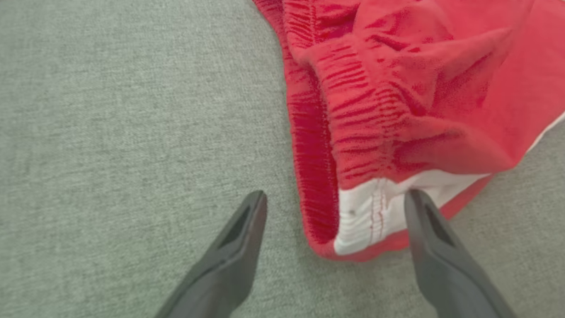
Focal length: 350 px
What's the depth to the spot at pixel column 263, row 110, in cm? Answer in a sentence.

The spot at pixel column 263, row 110 is at a depth of 16.4 centimetres.

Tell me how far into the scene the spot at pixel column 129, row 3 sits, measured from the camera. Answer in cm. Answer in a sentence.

The camera is separated from the spot at pixel column 129, row 3 by 21.2 centimetres.

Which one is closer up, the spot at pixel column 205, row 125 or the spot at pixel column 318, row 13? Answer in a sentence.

Of the spot at pixel column 205, row 125 and the spot at pixel column 318, row 13, the lower depth value goes to the spot at pixel column 205, row 125.

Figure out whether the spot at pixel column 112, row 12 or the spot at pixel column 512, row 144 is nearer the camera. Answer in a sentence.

Between the spot at pixel column 112, row 12 and the spot at pixel column 512, row 144, the nearer to the camera turns out to be the spot at pixel column 512, row 144.

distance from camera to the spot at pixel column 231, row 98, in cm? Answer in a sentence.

The spot at pixel column 231, row 98 is at a depth of 16.7 centimetres.

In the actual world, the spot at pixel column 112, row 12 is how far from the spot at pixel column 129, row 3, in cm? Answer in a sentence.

In the real scene, the spot at pixel column 112, row 12 and the spot at pixel column 129, row 3 are separated by 1.3 centimetres, point to point.

